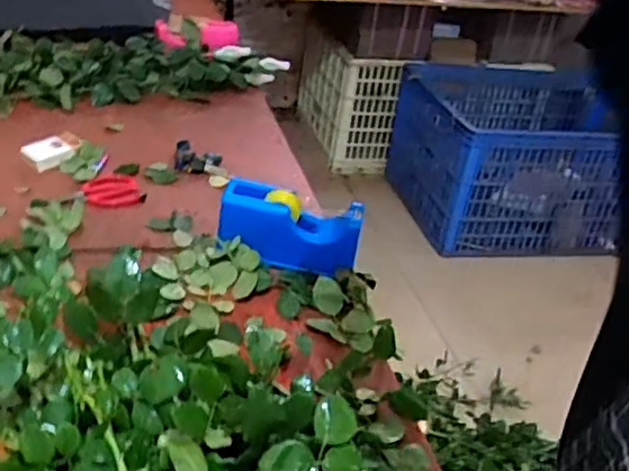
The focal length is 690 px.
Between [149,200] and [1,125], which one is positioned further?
[1,125]

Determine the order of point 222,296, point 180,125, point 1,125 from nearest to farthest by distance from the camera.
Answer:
point 222,296 < point 1,125 < point 180,125

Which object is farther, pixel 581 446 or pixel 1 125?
pixel 1 125

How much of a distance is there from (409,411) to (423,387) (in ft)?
4.499

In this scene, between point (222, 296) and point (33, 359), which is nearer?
point (33, 359)

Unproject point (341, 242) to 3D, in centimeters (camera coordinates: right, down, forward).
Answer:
(3.7, 0.9, 95.1)

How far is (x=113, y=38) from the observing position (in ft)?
5.532

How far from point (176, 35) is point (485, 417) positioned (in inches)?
52.58

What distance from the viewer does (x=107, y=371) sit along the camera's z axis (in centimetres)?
70.4

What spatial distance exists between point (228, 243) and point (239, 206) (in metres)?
0.055

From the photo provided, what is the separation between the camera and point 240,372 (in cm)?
70.2

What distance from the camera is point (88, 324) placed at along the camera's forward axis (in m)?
0.781

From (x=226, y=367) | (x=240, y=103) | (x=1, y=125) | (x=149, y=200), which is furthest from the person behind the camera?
(x=240, y=103)

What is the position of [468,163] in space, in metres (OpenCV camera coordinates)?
(0.641, -0.301, 2.883)

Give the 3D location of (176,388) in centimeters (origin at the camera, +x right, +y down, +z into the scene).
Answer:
(-12.5, 13.8, 61.4)

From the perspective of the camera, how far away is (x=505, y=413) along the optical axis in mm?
2040

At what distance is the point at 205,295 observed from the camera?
0.910 meters

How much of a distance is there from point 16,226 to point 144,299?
0.419 meters

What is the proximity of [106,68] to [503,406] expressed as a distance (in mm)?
1486

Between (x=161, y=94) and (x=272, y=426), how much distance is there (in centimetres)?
116.9

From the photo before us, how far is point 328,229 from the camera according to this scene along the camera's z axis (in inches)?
38.24

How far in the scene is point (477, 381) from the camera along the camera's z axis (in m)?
2.175

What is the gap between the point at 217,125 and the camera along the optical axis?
1.556 m
